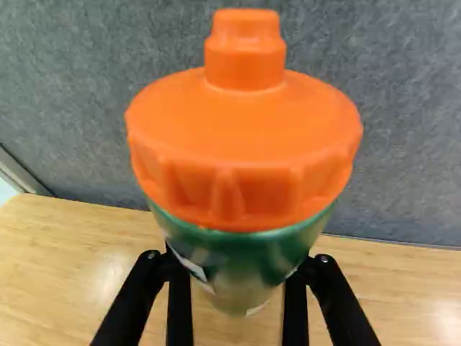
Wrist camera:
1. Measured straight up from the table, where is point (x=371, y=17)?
Its height is 21.4cm.
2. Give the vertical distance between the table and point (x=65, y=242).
Its height is 0.0cm.
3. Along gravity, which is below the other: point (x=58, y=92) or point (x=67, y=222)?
It's point (x=67, y=222).
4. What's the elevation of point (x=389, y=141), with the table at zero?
It's 13.2cm up.
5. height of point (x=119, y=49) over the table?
It's 19.3cm up.
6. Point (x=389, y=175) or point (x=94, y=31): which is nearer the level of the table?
It's point (x=389, y=175).
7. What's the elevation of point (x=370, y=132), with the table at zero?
It's 13.9cm up.
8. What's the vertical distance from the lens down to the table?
The camera is at 22.0cm.
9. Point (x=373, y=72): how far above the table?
Its height is 18.5cm.
